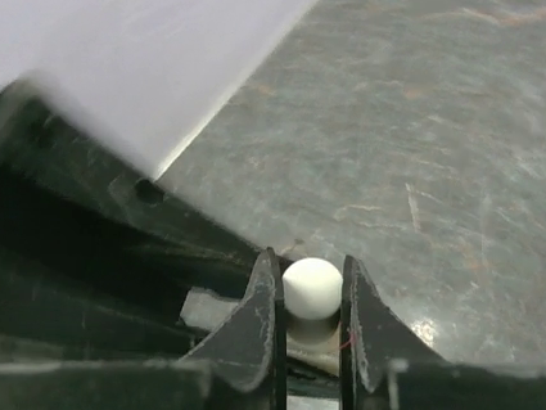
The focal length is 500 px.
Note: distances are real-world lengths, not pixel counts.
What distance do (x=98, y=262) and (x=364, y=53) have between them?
0.66m

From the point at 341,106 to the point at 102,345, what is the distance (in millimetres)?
632

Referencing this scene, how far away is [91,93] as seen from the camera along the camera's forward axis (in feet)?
2.52

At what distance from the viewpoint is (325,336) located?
0.400ft

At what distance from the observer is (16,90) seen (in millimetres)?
143

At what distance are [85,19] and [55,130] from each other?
2.081 feet

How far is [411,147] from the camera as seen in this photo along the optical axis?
0.65 meters

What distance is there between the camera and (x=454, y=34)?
0.69m

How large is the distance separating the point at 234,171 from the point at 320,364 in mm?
638

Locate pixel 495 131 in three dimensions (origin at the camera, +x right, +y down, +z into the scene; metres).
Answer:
(0.276, -0.091, 0.599)

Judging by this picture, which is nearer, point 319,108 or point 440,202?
point 440,202

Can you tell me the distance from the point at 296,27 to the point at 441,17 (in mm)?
245

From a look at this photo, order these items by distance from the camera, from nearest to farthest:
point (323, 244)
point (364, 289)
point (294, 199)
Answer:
point (364, 289)
point (323, 244)
point (294, 199)

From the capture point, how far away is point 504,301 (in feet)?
1.70

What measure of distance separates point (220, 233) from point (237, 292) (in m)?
0.03

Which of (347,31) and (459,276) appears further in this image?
(347,31)

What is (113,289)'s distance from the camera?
168mm

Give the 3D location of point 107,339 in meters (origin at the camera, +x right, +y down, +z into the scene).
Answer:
(-0.044, 0.036, 0.140)

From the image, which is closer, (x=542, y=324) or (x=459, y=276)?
(x=542, y=324)

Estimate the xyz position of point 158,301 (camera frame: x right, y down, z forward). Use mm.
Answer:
(-40, 34, 185)

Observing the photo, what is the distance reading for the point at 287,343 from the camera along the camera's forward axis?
0.13m

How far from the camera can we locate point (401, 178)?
0.63m

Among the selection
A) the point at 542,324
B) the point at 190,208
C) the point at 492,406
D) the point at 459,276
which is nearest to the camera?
the point at 492,406
